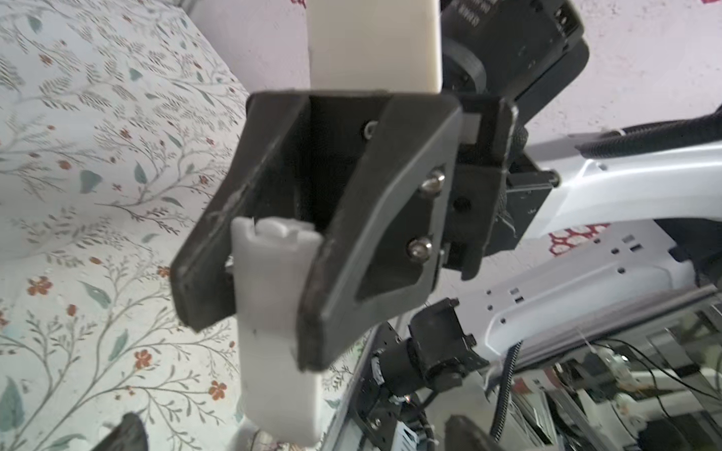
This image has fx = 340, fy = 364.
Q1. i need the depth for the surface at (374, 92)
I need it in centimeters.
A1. Its depth is about 12.3cm.

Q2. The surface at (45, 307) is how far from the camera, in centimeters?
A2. Maybe 21.9cm.

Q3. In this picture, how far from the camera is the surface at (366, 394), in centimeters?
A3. Roughly 43.4cm.

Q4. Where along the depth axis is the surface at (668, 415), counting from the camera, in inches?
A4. It's about 43.7in away.

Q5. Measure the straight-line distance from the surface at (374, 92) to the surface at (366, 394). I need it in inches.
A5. Straight line: 15.6in.

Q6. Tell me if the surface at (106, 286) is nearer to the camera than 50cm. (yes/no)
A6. Yes

